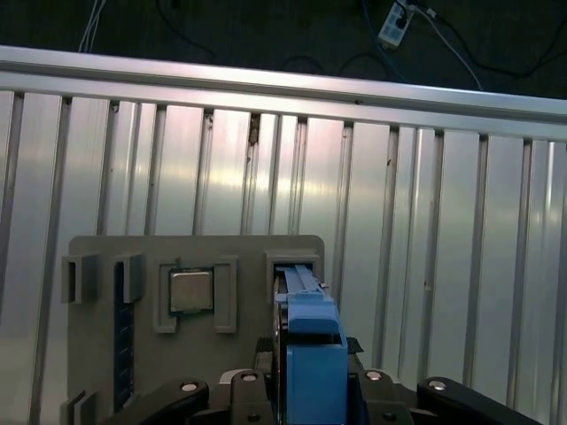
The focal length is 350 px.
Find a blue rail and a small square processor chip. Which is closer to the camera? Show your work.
Blue rail: at (310, 342), depth ≈ 13.1 cm
Small square processor chip: at (190, 290), depth ≈ 27.6 cm
Comparison: 13.1 < 27.6
Answer: blue rail
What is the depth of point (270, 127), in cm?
30.0
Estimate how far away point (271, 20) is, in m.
1.155
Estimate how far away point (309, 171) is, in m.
0.300
